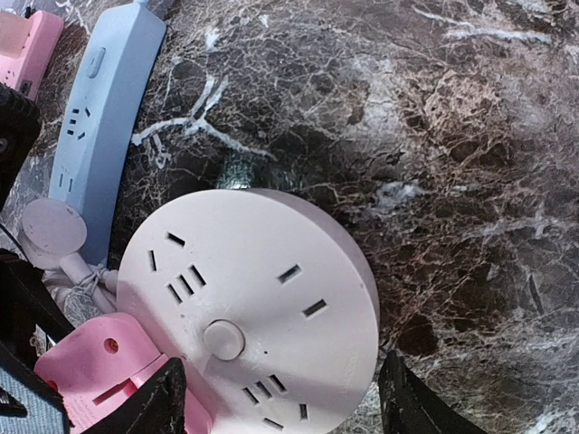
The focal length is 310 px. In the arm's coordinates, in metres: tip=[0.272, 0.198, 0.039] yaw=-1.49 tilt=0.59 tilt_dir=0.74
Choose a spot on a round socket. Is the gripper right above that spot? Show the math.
Round socket: pixel (250, 307)
Going straight down, the gripper lands at: (282, 374)
Gap right in the picture ≈ -0.008 m
Gap up in the picture ≈ 0.025 m
Picture right, in the arm's axes = (cos(yaw), sin(yaw)) = (cos(-1.49), sin(-1.49)) = (0.081, -0.997)
Picture up, in the arm's axes = (-sin(yaw), cos(yaw)) = (0.997, 0.081)
Move = gap right × picture right + gap up × picture up = -0.008 × (0.081, -0.997) + 0.025 × (0.997, 0.081) = (0.024, 0.010) m
New position = tip + move = (0.272, 0.198) + (0.024, 0.010) = (0.296, 0.208) m
Distance to move = √(0.024² + 0.010²) = 0.026 m
Lined up (within 0.02 m)? 0.026 ≥ 0.02, so no
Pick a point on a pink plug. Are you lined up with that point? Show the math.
Pink plug: pixel (96, 371)
Going straight down, the gripper lands at: (282, 374)
Gap right in the picture ≈ -0.057 m
Gap up in the picture ≈ -0.001 m
Picture right, in the arm's axes = (cos(yaw), sin(yaw)) = (cos(-1.49), sin(-1.49)) = (0.081, -0.997)
Picture up, in the arm's axes = (-sin(yaw), cos(yaw)) = (0.997, 0.081)
Move = gap right × picture right + gap up × picture up = -0.057 × (0.081, -0.997) + (-0.001) × (0.997, 0.081) = (-0.006, 0.057) m
New position = tip + move = (0.272, 0.198) + (-0.006, 0.057) = (0.266, 0.255) m
Distance to move = √((-0.006)² + 0.057²) = 0.057 m
Lined up (within 0.02 m)? 0.057 ≥ 0.02, so no
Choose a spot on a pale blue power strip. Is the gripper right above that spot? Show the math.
Pale blue power strip: pixel (100, 117)
Going straight down, the gripper lands at: (282, 374)
Gap right in the picture ≈ -0.103 m
Gap up in the picture ≈ 0.106 m
Picture right, in the arm's axes = (cos(yaw), sin(yaw)) = (cos(-1.49), sin(-1.49)) = (0.081, -0.997)
Picture up, in the arm's axes = (-sin(yaw), cos(yaw)) = (0.997, 0.081)
Move = gap right × picture right + gap up × picture up = -0.103 × (0.081, -0.997) + 0.106 × (0.997, 0.081) = (0.097, 0.111) m
New position = tip + move = (0.272, 0.198) + (0.097, 0.111) = (0.369, 0.309) m
Distance to move = √(0.097² + 0.111²) = 0.147 m
Lined up (within 0.02 m)? 0.147 ≥ 0.02, so no
